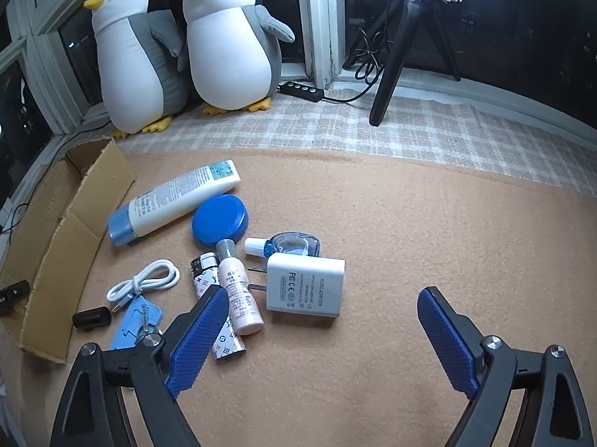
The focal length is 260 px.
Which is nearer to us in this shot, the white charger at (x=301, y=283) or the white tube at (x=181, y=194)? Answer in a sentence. In the depth comparison of the white charger at (x=301, y=283) and the white tube at (x=181, y=194), the closer one is the white charger.
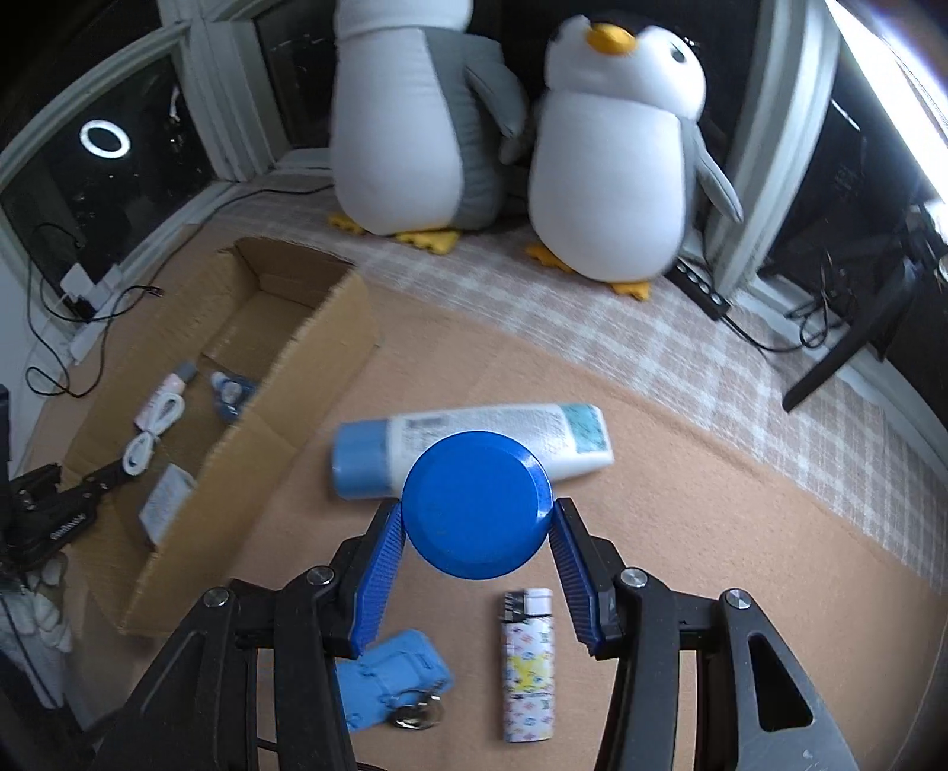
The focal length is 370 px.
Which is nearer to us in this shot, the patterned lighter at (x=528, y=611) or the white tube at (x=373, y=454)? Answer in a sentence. In the depth comparison of the patterned lighter at (x=528, y=611) and the white tube at (x=373, y=454), the closer one is the patterned lighter.
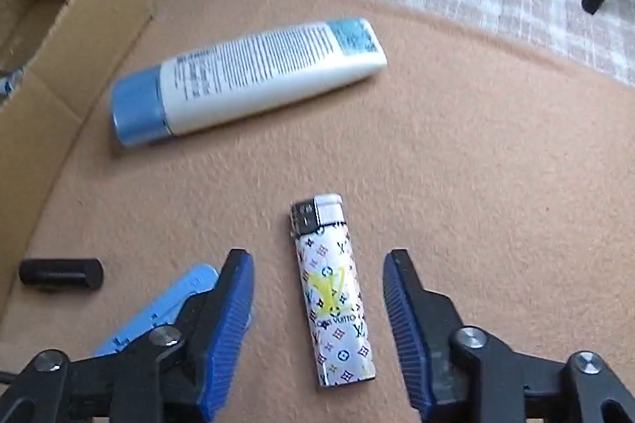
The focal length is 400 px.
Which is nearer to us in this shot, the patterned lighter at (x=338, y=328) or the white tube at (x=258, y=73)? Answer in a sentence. In the depth comparison of the patterned lighter at (x=338, y=328) and the white tube at (x=258, y=73), the closer one is the patterned lighter.
